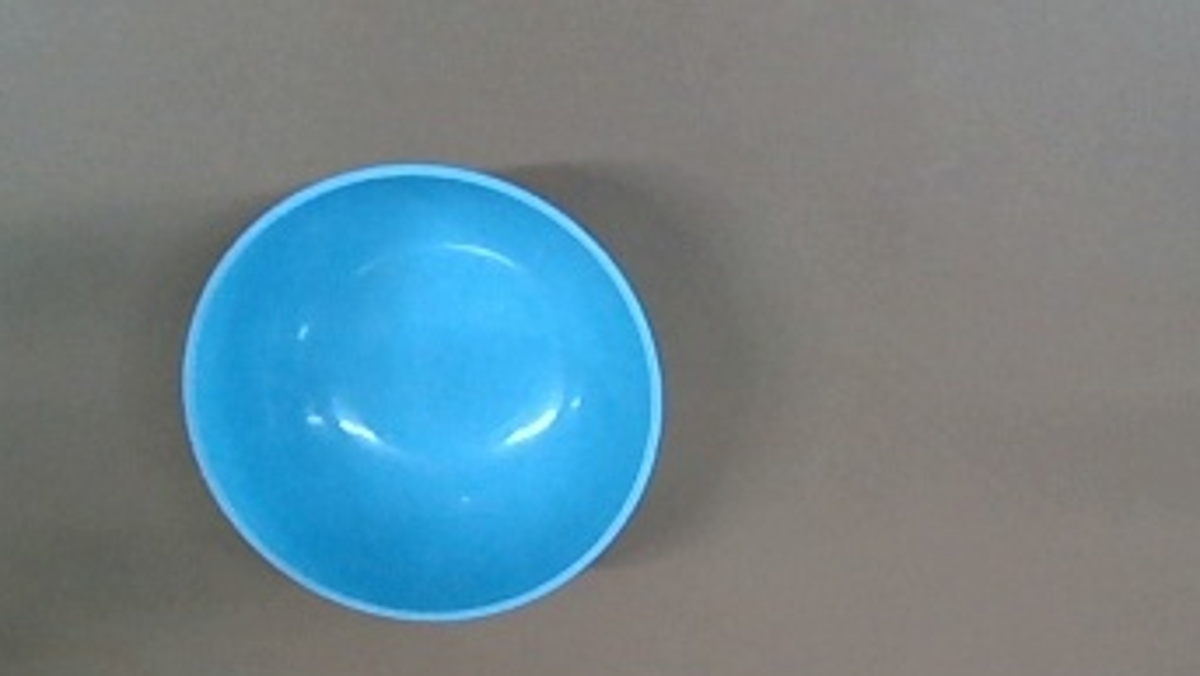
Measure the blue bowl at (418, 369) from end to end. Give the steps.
Physical span ≈ 13.4 cm
Edges: (187, 392), (659, 392)
Span in the image = 659 − 187 = 472 px
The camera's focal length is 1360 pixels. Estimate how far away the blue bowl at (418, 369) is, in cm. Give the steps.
Distance from the camera = focal length × physical span / span in the image = 1360 × 13.4 / 472 = 38.6 cm
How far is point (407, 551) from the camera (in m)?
0.419
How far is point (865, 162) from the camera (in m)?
0.429
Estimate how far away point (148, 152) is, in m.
0.416
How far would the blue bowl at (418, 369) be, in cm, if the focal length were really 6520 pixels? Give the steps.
Distance from the camera = focal length × physical span / span in the image = 6520 × 13.4 / 472 = 185.1 cm
